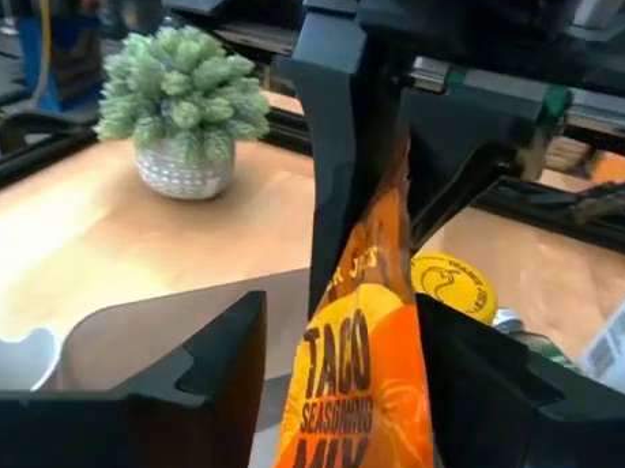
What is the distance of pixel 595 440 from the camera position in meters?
0.050

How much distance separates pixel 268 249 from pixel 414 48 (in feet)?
0.901

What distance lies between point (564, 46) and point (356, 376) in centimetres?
8.8

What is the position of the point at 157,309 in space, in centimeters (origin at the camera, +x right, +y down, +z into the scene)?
(-7.1, 3.5, 19.8)

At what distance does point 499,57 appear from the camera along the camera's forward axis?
11.0 centimetres

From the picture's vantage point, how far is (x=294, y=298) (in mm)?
239

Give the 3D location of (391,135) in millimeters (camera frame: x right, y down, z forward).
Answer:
(23, -29, 130)

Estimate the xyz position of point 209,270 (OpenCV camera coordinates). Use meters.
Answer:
(-0.081, 0.028, 0.342)

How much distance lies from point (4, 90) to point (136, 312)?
293.8 cm

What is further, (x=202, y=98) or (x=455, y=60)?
(x=202, y=98)

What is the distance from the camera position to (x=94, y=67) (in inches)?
100.31

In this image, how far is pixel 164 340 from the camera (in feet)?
0.684

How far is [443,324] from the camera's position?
0.287ft

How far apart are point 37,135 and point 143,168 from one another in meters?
0.147

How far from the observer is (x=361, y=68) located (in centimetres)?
11.5

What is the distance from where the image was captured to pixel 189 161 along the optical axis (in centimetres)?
36.3

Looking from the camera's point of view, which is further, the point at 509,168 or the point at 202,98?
the point at 202,98

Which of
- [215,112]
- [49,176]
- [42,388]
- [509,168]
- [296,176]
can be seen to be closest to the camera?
[509,168]

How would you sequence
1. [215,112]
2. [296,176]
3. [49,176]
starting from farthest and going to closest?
[296,176]
[49,176]
[215,112]

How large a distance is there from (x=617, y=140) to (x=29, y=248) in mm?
362

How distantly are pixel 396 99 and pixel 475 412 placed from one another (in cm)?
8.7

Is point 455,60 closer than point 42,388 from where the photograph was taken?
Yes

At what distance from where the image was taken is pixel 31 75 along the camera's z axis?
2.265 metres
